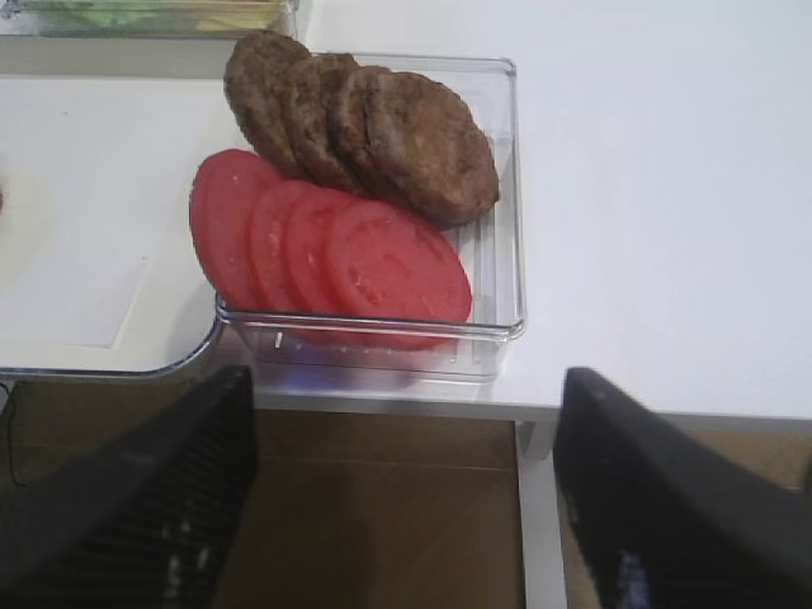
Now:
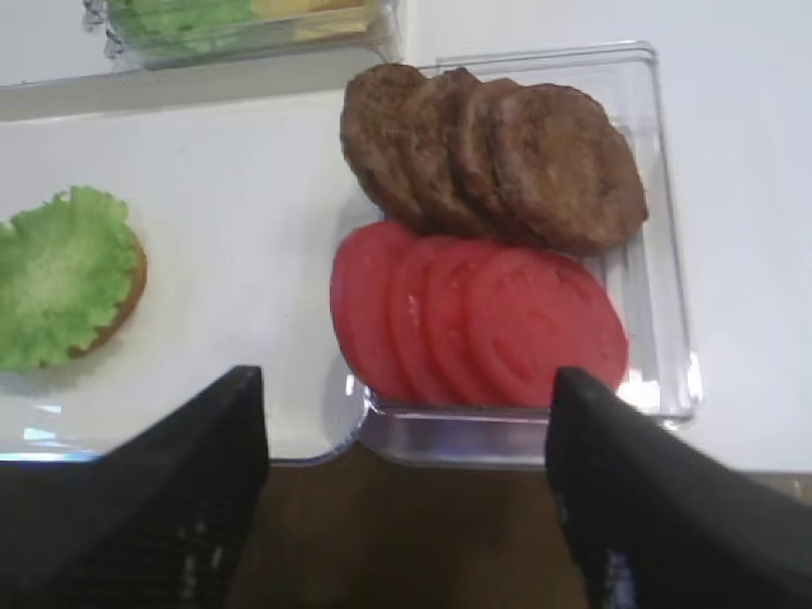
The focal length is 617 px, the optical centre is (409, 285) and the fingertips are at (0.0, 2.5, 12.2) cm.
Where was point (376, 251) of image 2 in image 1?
[245, 174]
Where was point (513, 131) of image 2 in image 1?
[386, 98]
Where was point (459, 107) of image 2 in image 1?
[341, 80]
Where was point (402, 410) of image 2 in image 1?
[250, 317]
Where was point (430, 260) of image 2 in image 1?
[297, 198]
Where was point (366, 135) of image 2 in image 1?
[249, 78]
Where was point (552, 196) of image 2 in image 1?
[416, 156]
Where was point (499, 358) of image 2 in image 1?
[352, 283]
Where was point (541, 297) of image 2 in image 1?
[398, 245]
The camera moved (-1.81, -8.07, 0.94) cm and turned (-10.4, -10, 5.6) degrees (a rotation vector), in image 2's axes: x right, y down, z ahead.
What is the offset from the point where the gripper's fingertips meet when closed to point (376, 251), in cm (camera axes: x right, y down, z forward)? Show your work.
In image 1: (245, 174)
Lens distortion: small
With the camera's turn undone = (245, 174) rotated by (10.4, 10, -5.6) degrees = (336, 71)
Shift in y = 71 - 251 = -180 px
Pixels from centre = 71 - 285 = -214 px
Depth = (focal length · move down - pixels from centre · move ahead) / shift = (617 · (-8.07) - (-214) · 0.94) / (-180) = (-4979.19 - (-201.16)) / (-180) = -4778.03 / (-180) = 26.5 cm
Right of the camera = (x - centre x) · depth / focal length = (376 - 409) · 26.5 / 617 = -1.4 cm
Down from the camera = (y - centre y) · depth / focal length = (251 - 285) · 26.5 / 617 = -1.5 cm
From the fingertips = (right, down, depth) - fingertips = (-1.4, -1.5, 26.5) - (0.0, 2.5, 12.2) = (-1.4, -4.0, 14.3) cm
Between the fingers? no
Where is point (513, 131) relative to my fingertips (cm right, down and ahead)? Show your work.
In image 1: (386, 98)
Lens distortion: small
With the camera's turn undone = (386, 98) rotated by (10.4, 10, -5.6) degrees = (471, -37)
Shift in y = -37 - 131 = -168 px
Pixels from centre = -37 - 285 = -322 px
Depth = (focal length · move down - pixels from centre · move ahead) / shift = (617 · (-8.07) - (-322) · 0.94) / (-168) = (-4979.19 - (-302.68)) / (-168) = -4676.51 / (-168) = 27.8 cm
Right of the camera = (x - centre x) · depth / focal length = (513 - 409) · 27.8 / 617 = 4.7 cm
Down from the camera = (y - centre y) · depth / focal length = (131 - 285) · 27.8 / 617 = -6.9 cm
From the fingertips = (right, down, depth) - fingertips = (4.7, -6.9, 27.8) - (0.0, 2.5, 12.2) = (4.7, -9.4, 15.6) cm
Between the fingers? no
